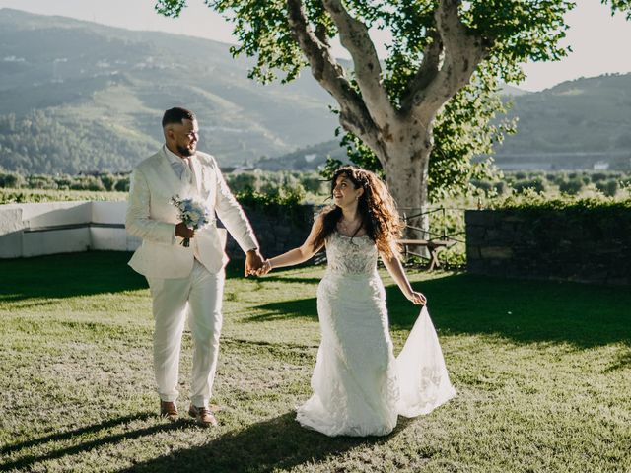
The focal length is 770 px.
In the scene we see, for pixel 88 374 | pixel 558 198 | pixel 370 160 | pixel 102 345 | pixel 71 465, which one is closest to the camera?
pixel 71 465

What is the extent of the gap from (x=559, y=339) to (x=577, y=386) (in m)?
2.28

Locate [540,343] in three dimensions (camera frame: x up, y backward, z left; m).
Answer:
(-1.26, -9.08, -2.66)

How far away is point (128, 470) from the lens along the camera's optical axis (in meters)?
5.07

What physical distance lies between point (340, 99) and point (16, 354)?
36.3 feet

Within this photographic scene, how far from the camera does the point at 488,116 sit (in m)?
21.5

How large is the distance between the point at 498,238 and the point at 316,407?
9.92 m

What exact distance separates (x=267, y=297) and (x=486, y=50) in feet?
24.3

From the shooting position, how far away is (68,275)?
53.6 feet

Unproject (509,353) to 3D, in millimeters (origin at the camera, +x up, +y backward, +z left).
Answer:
(-1298, -8547, -2153)

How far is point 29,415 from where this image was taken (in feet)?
20.9

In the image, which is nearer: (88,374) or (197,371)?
(197,371)

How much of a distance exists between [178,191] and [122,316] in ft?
19.5

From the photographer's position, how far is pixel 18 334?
984 centimetres

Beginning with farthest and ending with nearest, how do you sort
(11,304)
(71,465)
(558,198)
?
1. (558,198)
2. (11,304)
3. (71,465)

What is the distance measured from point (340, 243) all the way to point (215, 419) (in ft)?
5.59

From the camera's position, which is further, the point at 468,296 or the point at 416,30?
the point at 416,30

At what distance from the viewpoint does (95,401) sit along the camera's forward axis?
22.1 feet

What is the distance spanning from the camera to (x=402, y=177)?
1770cm

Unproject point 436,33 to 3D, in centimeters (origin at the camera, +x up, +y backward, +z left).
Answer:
(487, -1839, -289)

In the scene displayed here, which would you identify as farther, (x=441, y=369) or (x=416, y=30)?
(x=416, y=30)

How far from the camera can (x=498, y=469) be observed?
497 centimetres

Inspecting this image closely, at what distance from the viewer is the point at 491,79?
2081 centimetres
